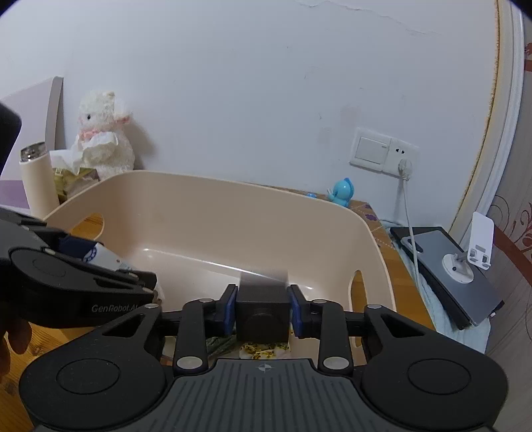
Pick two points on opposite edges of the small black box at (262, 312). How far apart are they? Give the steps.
Actual size ≈ 3.2 cm
Edge pixels: (261, 343), (264, 283)
Size in pixels = √((264 - 261)² + (343 - 283)²) = 60 px
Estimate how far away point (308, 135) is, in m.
0.522
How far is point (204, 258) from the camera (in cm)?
32.4
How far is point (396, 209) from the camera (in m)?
0.610
